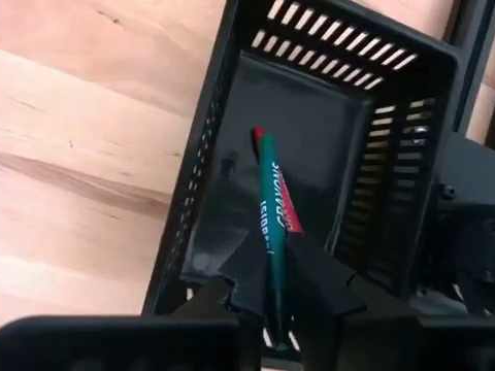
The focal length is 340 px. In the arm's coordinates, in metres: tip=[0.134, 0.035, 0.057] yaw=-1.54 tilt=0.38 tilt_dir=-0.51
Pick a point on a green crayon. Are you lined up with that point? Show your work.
Green crayon: pixel (272, 223)
Going straight down, the gripper lands at: (239, 217)
Offset right in the picture ≈ -0.003 m
Offset up in the picture ≈ 0.008 m
Picture right, in the arm's axes = (cos(yaw), sin(yaw)) = (cos(-1.54), sin(-1.54)) = (0.031, -1.000)
Picture up, in the arm's axes = (-sin(yaw), cos(yaw)) = (1.000, 0.031)
Move = offset right · picture right + offset up · picture up = -0.003 · (0.031, -1.000) + 0.008 · (1.000, 0.031) = (0.008, 0.003) m
New position = tip + move = (0.134, 0.035) + (0.008, 0.003) = (0.142, 0.038) m
Length of the move = √(0.008² + 0.003²) = 0.009 m
Lined up (within 0.02 m)? 0.009 < 0.02, so yes
